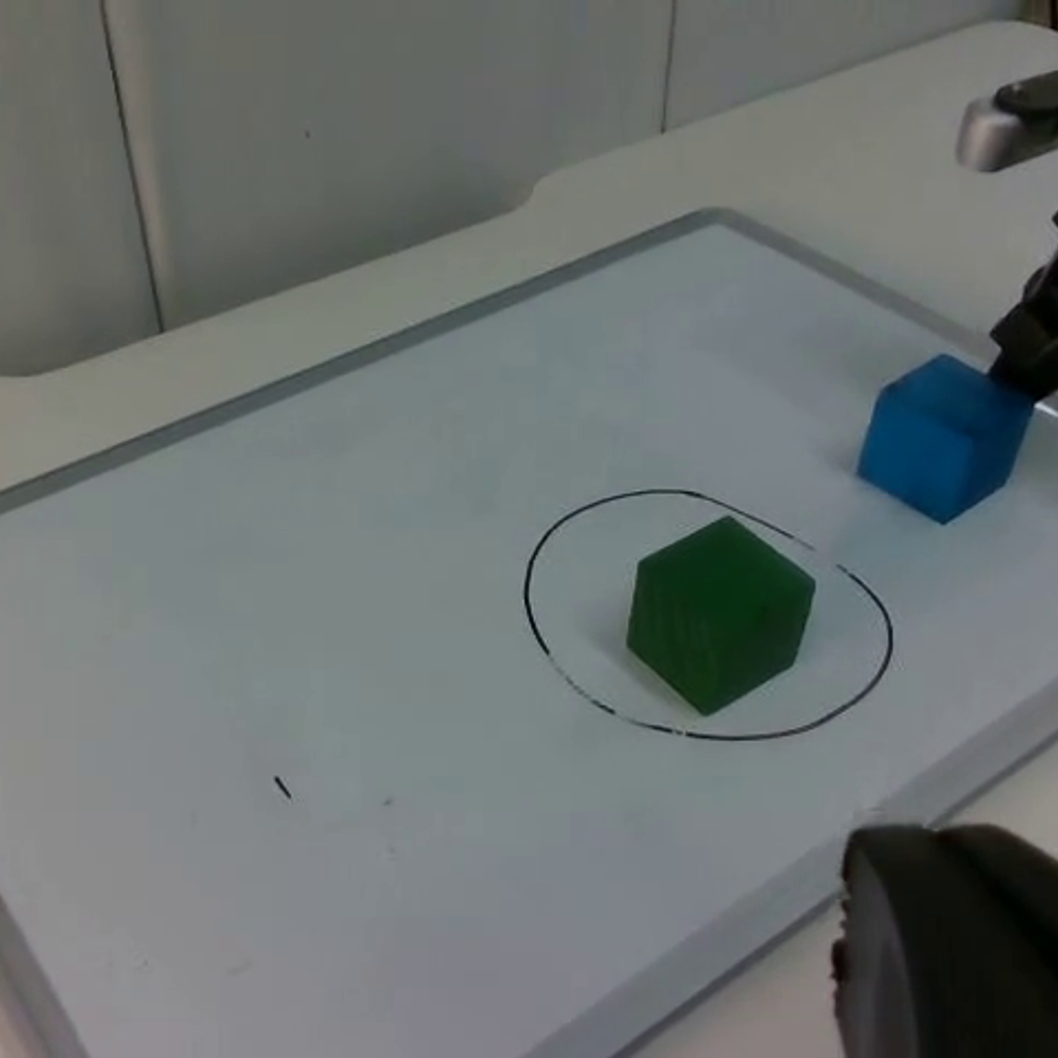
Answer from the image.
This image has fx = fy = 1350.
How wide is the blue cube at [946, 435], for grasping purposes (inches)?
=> 2.8 in.
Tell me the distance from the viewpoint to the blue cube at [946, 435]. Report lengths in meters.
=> 0.586 m.
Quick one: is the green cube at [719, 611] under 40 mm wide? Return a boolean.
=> False
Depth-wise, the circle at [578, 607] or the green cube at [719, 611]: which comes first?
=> The green cube.
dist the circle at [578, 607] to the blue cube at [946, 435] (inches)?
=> 6.9 in.
